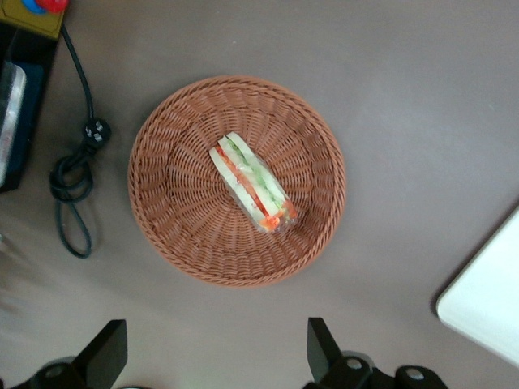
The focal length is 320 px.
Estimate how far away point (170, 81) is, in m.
0.439
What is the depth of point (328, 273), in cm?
50.8
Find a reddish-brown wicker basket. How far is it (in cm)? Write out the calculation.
Location: (188, 215)
Endpoints: (129, 181), (345, 181)
Apparent size = 345 − 129 = 216 px
Physical size ≈ 29.0 cm
Depth = focal length × physical size ÷ apparent size = 320 × 29.0 ÷ 216 = 43.0 cm
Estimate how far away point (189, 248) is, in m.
0.462
